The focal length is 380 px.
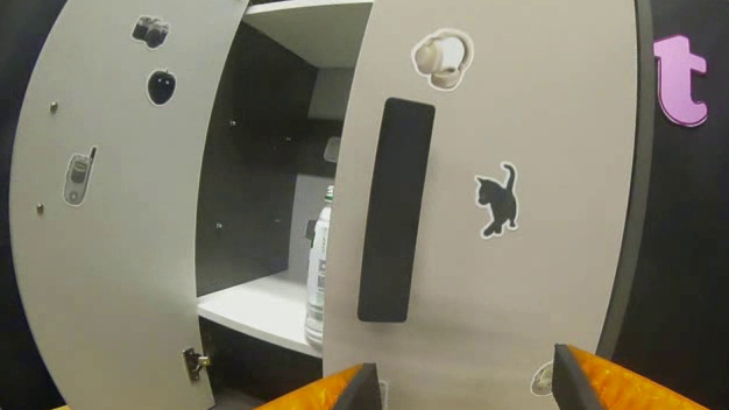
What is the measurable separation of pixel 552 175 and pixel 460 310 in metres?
0.172

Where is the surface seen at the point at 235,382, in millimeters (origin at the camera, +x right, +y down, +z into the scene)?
(-230, 321, 524)

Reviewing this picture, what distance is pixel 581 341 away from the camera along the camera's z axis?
0.303 metres

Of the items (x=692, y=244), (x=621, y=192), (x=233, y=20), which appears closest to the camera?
(x=621, y=192)

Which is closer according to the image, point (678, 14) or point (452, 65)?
point (452, 65)

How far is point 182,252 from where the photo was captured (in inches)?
17.39

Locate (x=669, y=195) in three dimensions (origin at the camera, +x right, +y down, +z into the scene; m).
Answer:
(0.715, -0.026, 0.668)

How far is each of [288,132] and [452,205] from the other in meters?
0.411

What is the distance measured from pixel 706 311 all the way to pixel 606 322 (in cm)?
70.1

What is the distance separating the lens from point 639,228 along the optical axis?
287mm

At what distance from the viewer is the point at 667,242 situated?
0.665 m

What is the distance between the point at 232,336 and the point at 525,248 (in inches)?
17.96

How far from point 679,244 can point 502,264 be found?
27.49 inches

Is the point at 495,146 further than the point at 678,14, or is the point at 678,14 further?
the point at 678,14

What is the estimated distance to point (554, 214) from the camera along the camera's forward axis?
311 millimetres

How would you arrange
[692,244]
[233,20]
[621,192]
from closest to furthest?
1. [621,192]
2. [233,20]
3. [692,244]

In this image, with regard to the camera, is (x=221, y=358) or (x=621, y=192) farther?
(x=221, y=358)

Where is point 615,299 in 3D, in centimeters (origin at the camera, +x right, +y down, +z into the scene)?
(24.0, 11.0, 29.3)

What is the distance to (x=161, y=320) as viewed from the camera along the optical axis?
39.8 cm

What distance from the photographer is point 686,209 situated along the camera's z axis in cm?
64.7

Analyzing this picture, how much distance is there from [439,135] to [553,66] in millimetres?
142

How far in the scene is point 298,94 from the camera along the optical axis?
66.1 cm

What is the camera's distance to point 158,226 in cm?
40.2
